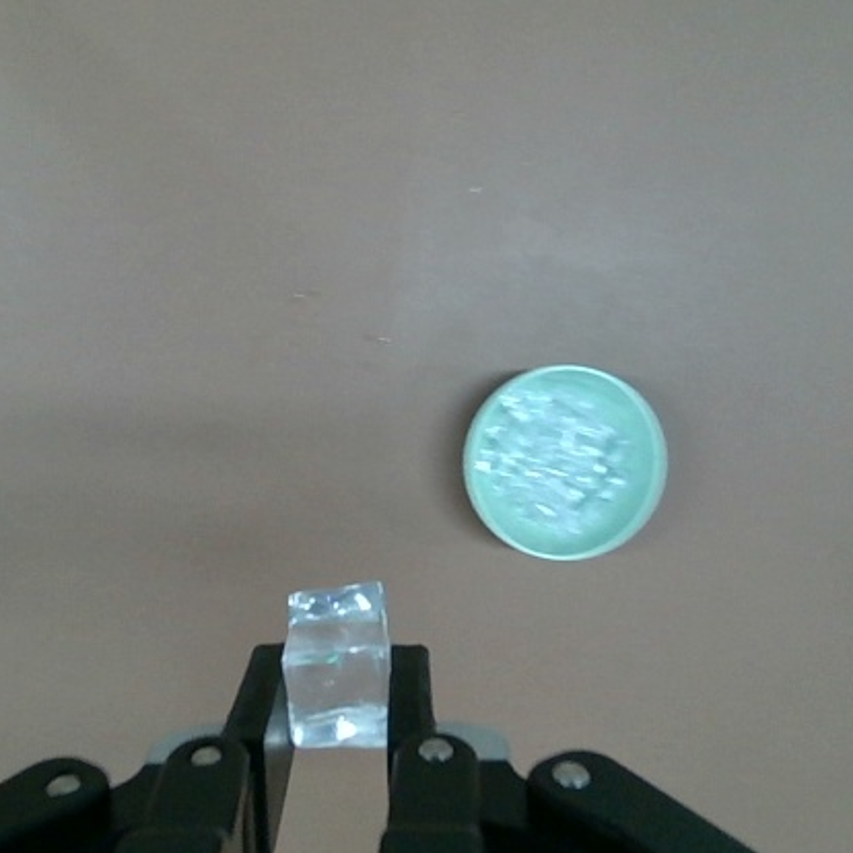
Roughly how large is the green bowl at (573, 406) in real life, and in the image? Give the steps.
Actual size: about 13.9 cm
Edges: (464, 462), (666, 462)
Size in the image = 666 - 464 = 202 px
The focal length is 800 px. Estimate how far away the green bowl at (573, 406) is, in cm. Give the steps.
Depth = focal length * actual size / size in the image = 800 * 13.9 / 202 = 55.0 cm
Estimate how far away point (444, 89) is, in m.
0.578
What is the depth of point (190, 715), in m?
0.611
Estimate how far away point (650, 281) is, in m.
0.589
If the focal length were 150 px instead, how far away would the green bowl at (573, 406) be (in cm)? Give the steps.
Depth = focal length * actual size / size in the image = 150 * 13.9 / 202 = 10.3 cm
